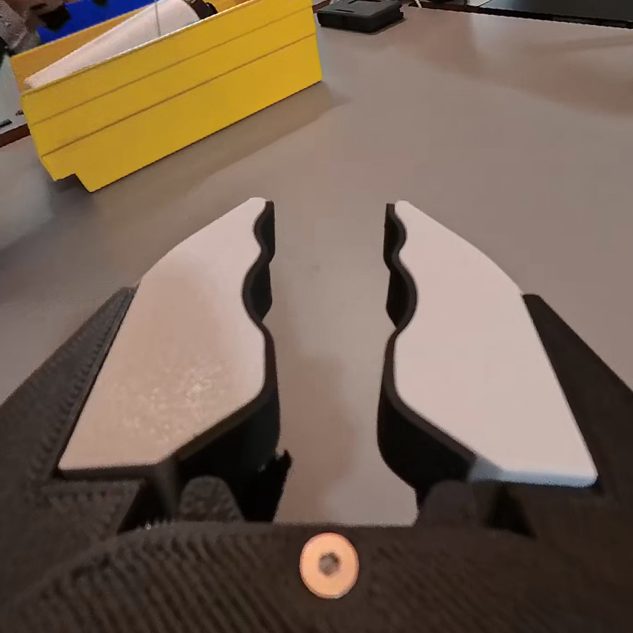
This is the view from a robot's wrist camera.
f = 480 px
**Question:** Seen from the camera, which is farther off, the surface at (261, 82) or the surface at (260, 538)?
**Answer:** The surface at (261, 82)

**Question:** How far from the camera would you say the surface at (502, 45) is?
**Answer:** 17 inches

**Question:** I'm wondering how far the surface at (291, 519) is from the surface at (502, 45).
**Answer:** 18 inches

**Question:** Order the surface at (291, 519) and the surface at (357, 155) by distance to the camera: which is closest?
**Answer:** The surface at (291, 519)

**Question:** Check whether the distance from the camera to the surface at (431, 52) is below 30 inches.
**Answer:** Yep

